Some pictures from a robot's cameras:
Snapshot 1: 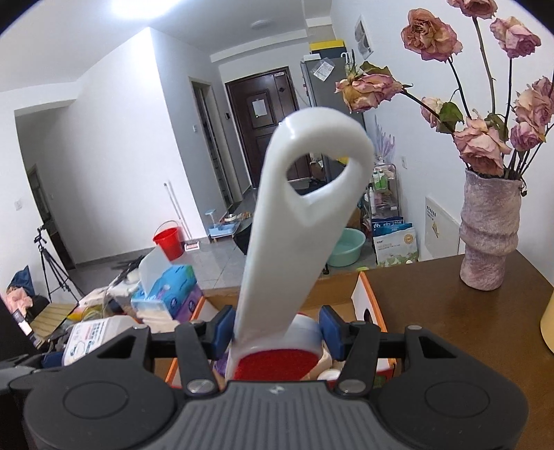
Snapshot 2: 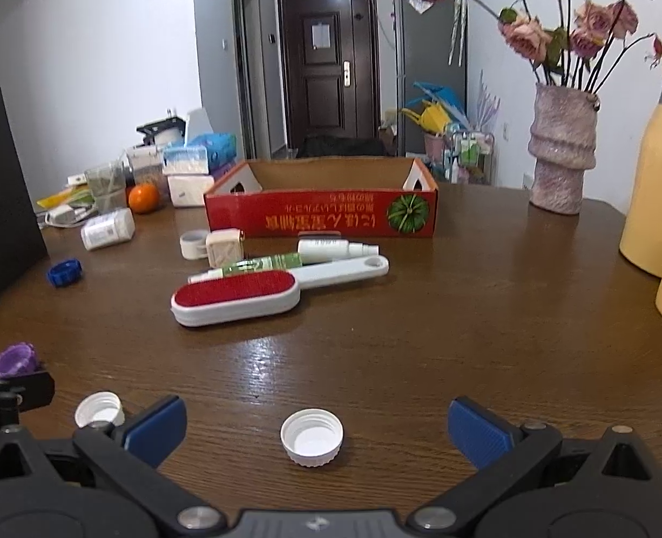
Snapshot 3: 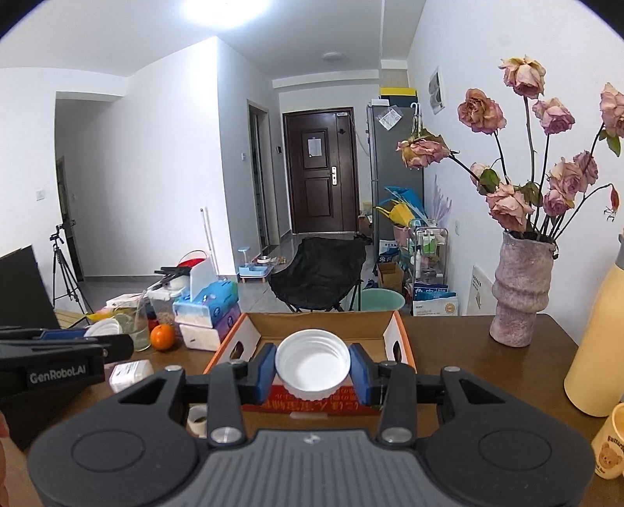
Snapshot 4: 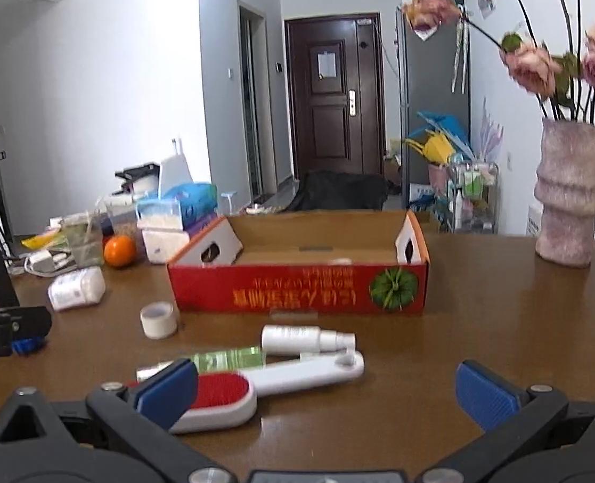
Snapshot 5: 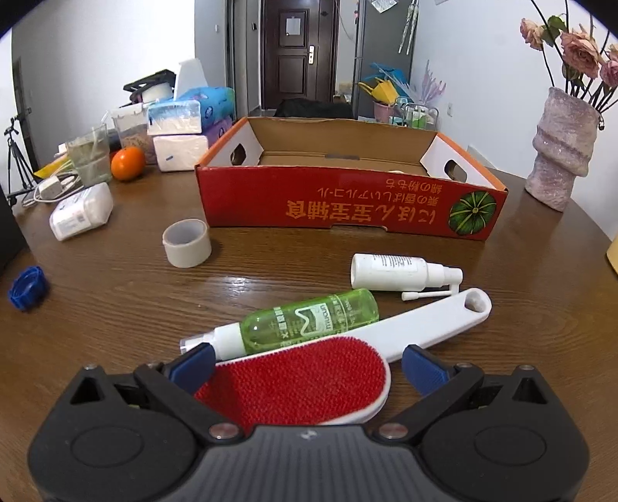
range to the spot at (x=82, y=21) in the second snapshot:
8 ft
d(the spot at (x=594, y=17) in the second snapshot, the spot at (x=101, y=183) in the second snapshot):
3 ft
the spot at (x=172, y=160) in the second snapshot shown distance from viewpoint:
2 ft
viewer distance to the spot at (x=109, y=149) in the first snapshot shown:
8 ft
